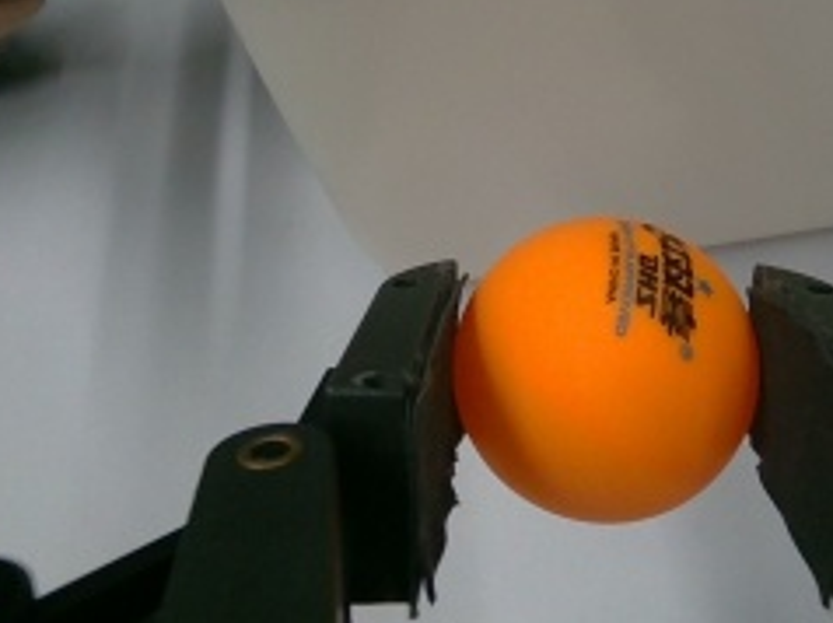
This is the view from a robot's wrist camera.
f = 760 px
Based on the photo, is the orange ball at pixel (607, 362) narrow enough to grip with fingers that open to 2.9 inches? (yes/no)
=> yes
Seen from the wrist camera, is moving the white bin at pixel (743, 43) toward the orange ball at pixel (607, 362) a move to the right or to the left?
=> left
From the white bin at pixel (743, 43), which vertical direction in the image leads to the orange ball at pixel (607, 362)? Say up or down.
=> down
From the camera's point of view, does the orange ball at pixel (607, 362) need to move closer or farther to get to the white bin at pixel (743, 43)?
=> farther
